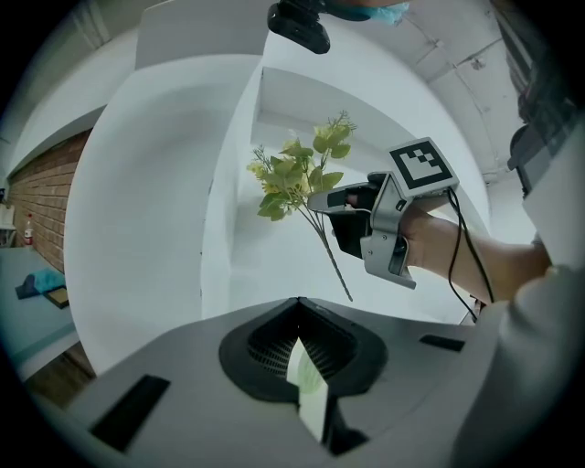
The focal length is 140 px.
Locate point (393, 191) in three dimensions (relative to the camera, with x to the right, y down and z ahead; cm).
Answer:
(9.6, -4.0, 11.3)

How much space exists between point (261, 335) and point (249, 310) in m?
0.022

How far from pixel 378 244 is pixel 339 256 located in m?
0.260

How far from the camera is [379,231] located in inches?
5.08

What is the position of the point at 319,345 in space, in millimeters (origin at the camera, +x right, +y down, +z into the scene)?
(17, 75, 76)

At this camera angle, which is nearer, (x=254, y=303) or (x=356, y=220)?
(x=356, y=220)

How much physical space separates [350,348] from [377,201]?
0.408ft

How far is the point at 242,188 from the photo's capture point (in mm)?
321

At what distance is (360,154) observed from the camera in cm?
43.6

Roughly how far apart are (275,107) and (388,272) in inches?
19.80

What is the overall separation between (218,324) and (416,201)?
7.47 inches

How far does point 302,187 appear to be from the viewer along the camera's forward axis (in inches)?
9.13

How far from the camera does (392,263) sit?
129 mm

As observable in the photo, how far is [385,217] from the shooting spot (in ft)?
0.390

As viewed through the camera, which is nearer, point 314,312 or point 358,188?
point 314,312

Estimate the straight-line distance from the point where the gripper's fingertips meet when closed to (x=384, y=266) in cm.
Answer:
9.1

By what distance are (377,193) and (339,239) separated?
0.084m

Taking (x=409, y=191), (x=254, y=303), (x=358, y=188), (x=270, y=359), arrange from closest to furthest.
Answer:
(x=270, y=359)
(x=409, y=191)
(x=358, y=188)
(x=254, y=303)

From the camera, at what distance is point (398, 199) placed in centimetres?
10.9

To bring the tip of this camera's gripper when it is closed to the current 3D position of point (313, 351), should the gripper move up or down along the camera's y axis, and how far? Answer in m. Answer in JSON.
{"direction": "down", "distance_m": 0.032}

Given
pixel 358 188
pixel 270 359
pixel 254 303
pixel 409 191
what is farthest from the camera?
pixel 254 303

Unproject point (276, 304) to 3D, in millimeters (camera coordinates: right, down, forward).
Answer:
(-12, 52, 92)

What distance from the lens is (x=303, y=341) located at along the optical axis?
0.092 metres

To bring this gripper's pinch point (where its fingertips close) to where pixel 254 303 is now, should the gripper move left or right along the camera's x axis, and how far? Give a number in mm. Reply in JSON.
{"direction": "left", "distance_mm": 103}

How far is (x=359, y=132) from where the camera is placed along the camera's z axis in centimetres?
41.2

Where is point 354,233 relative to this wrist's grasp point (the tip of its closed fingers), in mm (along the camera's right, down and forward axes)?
(74, -52, 68)

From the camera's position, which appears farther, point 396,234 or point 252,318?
point 396,234
